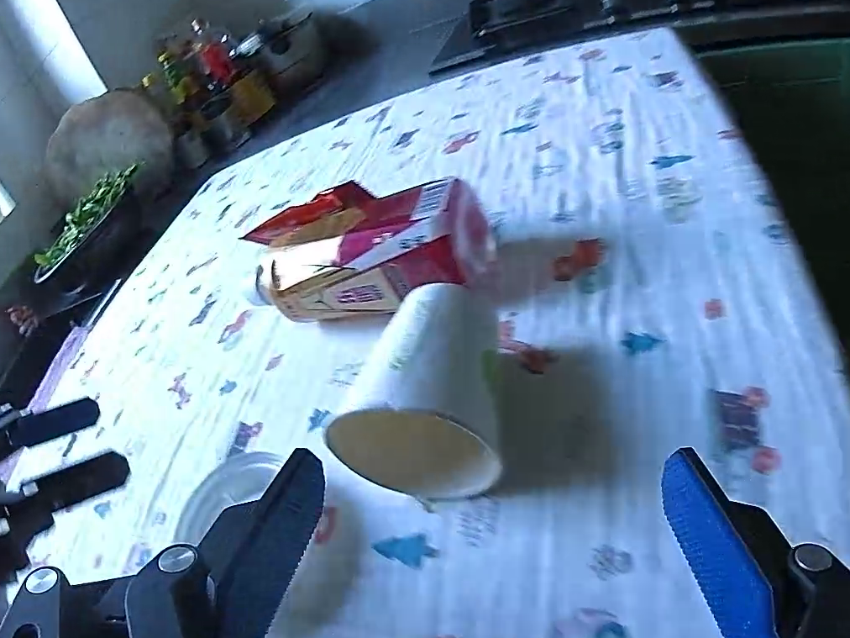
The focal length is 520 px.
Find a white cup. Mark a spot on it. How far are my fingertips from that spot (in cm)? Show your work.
Where the fingertips would meet: at (491, 462), depth ≈ 12.9 cm
White cup: at (417, 428), depth ≈ 19.2 cm
Ahead = object depth - fingertip depth = 19.2 - 12.9 = 6.3 cm
Right of the fingertips ≈ -2.8 cm
Down from the fingertips ≈ 0.5 cm
Distance = √(ahead² + right² + down²) = √(6.3² + (-2.8)² + 0.5²) = 6.9 cm
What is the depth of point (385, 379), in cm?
20.0
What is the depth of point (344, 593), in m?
0.205
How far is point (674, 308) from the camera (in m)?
0.253
